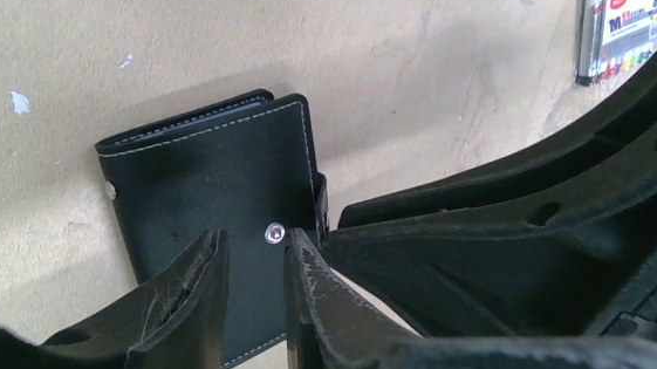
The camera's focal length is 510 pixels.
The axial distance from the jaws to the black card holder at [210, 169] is 4.0 centimeters.
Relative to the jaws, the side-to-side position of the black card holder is 1.8 centimeters left.
